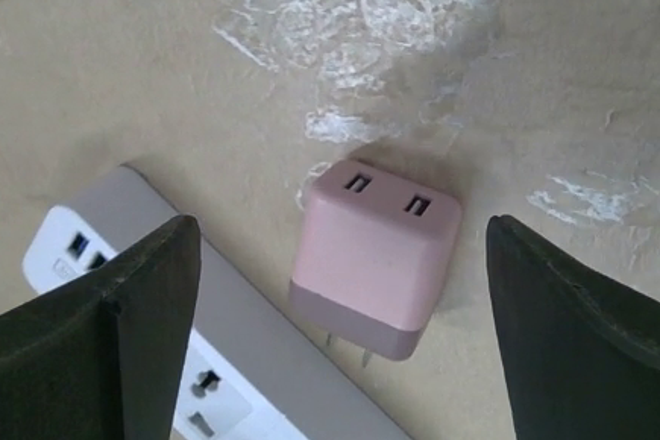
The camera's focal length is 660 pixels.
- To place the white power strip at (273,405) at the plug at (380,223), which direction across the image would it travel, left or right?
= right
- Looking at the gripper camera image, is the plug at (380,223) wider than 3 cm?
= yes
- Considering only the image's vertical axis, to reach the plug at (380,223), which way does the white power strip at (273,405) need to move?
= up
